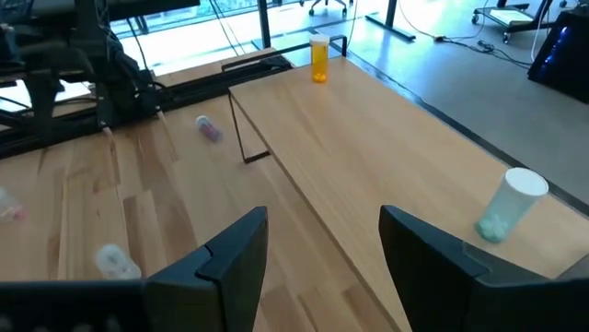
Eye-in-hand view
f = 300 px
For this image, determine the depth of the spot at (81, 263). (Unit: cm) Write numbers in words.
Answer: forty centimetres
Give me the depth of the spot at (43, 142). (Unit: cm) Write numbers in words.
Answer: fifty-seven centimetres
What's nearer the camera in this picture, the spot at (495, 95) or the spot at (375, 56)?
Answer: the spot at (495, 95)
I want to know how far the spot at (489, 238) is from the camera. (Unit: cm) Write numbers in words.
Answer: twenty-four centimetres
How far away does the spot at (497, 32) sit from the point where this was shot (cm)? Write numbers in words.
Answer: two hundred ninety-six centimetres
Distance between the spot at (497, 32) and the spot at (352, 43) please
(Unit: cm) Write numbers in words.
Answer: one hundred forty-nine centimetres
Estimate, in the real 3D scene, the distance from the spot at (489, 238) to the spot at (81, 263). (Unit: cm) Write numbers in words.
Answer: forty-eight centimetres
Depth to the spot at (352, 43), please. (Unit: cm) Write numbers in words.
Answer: two hundred eighty-seven centimetres
